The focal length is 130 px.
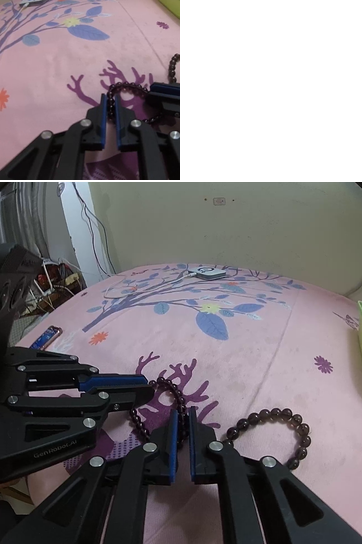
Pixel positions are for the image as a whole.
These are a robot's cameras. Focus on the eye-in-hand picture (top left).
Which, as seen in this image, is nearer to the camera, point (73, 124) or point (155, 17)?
point (73, 124)

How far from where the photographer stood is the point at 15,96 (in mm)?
137

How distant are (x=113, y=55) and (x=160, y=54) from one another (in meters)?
0.069

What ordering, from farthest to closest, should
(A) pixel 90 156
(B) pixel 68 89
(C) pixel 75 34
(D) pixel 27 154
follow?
(C) pixel 75 34 → (B) pixel 68 89 → (A) pixel 90 156 → (D) pixel 27 154

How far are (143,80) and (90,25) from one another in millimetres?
128

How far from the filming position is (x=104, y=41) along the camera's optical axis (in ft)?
0.557

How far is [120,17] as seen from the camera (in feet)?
0.658

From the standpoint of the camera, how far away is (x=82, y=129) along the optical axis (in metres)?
0.078

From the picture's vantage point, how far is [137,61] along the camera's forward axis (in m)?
0.149

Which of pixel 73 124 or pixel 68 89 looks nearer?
pixel 73 124

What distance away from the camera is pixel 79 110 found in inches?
4.98

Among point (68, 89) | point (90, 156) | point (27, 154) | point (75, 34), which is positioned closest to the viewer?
point (27, 154)

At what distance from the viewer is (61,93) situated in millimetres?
136

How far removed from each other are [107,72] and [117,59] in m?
0.025

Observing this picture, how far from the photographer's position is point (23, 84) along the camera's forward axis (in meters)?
0.144

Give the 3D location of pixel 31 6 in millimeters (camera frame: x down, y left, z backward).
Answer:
(-210, 167, -260)

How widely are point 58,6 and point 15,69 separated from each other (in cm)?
18.8

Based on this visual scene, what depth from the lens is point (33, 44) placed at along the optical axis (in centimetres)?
17.8

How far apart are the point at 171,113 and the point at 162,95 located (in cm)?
2.0

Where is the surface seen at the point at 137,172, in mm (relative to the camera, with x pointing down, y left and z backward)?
(80, -40, -95)

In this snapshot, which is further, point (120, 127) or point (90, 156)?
point (90, 156)

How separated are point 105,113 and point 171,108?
0.058 meters

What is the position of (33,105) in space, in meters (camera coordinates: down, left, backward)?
(0.020, 0.063, -0.131)
